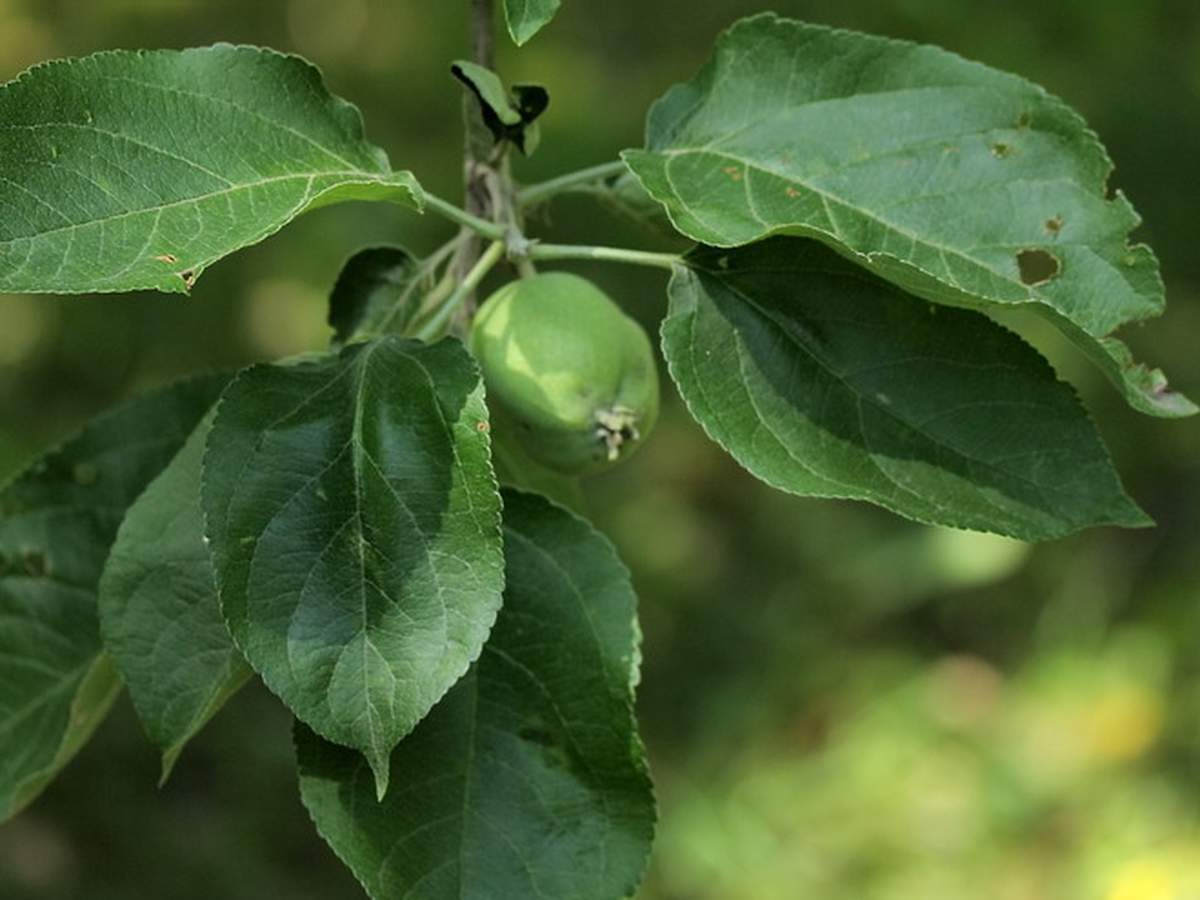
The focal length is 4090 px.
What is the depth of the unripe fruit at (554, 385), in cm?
60.5
